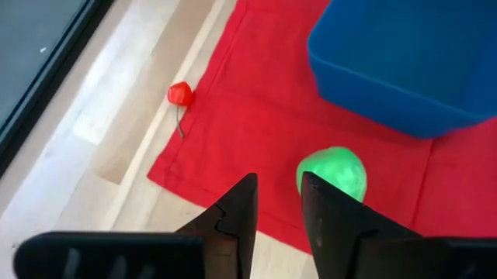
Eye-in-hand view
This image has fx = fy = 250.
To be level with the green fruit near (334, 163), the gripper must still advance 0.06m.
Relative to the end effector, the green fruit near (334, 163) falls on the right.
